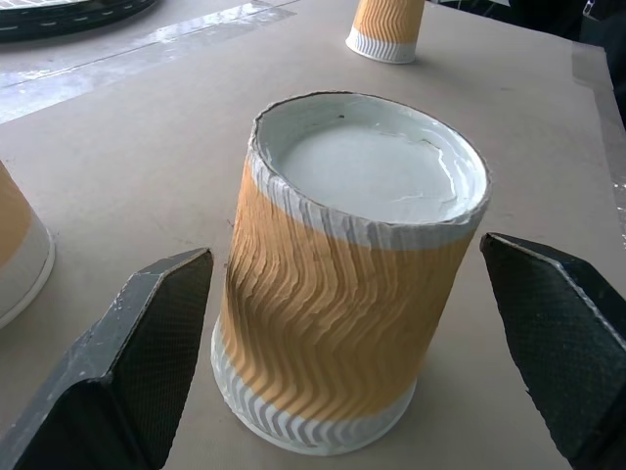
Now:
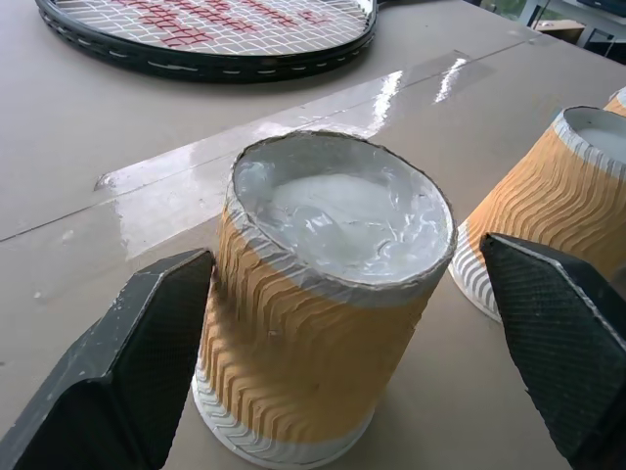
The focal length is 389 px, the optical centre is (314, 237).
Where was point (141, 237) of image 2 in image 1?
out of view
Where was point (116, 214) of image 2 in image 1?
out of view
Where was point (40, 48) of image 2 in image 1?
out of view
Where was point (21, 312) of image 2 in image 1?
out of view
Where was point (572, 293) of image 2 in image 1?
on the gripper
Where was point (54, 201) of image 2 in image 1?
out of view
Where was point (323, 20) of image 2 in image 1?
out of view
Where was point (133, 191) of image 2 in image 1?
out of view
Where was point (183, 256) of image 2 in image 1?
on the gripper
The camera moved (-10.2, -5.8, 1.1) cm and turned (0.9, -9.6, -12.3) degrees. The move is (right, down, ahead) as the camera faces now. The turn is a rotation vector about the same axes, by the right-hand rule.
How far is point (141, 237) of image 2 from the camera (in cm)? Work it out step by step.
In image 1: out of view, so can't triangulate
Depth: about 17.3 cm
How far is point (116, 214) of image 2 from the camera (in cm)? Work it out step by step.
In image 1: out of view, so can't triangulate
Depth: about 18.0 cm
